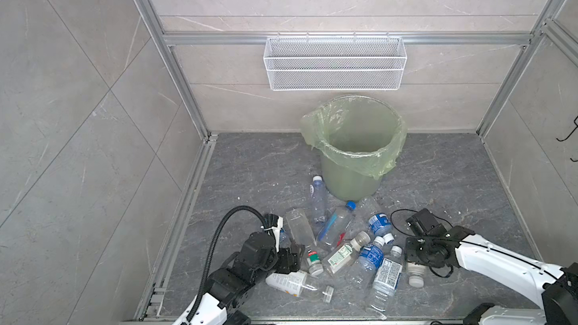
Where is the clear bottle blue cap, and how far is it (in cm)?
(338, 220), 95.7 cm
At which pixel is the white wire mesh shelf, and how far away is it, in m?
(332, 67), 0.953 m
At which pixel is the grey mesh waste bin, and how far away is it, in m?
(348, 183), 0.971 m
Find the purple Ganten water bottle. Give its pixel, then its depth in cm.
(318, 193), 102.8 cm
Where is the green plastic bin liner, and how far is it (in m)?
(357, 130), 1.015 m
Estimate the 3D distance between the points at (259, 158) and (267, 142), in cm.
8.6
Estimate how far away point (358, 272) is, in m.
0.864
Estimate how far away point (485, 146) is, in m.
1.254
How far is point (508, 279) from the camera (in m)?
0.518
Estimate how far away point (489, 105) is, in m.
1.162
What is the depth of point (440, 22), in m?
0.910
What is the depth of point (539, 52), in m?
0.946
